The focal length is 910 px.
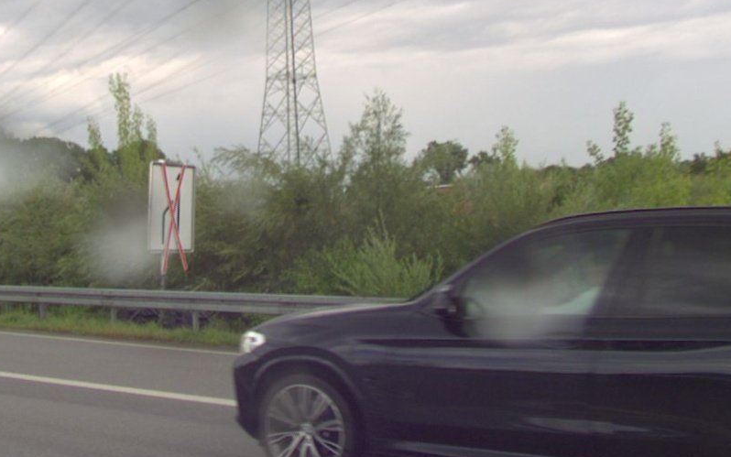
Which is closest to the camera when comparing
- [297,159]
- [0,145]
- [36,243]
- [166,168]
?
[297,159]

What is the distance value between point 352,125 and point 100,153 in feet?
21.8

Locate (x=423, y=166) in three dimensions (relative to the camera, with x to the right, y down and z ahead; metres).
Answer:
(1.17, -1.29, 19.94)

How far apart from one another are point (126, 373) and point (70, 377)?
0.74 m

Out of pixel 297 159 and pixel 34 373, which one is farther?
pixel 297 159

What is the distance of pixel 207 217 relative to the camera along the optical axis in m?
18.7

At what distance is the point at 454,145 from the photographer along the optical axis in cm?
2027

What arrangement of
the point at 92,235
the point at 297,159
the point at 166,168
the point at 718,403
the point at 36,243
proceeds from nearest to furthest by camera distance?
the point at 718,403 < the point at 297,159 < the point at 166,168 < the point at 92,235 < the point at 36,243

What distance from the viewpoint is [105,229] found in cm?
1994

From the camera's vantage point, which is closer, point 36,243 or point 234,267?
point 234,267

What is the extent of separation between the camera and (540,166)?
17973 mm

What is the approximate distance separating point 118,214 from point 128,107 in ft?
8.36

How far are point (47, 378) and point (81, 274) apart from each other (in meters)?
8.90

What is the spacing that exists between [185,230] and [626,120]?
905 centimetres

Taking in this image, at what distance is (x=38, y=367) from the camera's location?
1157 centimetres

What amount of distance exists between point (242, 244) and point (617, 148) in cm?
769

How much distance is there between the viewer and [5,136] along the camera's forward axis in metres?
29.5

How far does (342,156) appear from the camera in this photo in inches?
733

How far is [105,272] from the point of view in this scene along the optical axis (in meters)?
20.0

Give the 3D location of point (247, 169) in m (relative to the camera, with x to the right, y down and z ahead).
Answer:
(-2.38, -1.16, 18.28)

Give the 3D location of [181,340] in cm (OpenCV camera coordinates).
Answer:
(-304, 180, 1486)

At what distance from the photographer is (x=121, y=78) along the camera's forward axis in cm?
2153

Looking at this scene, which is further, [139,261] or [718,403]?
[139,261]
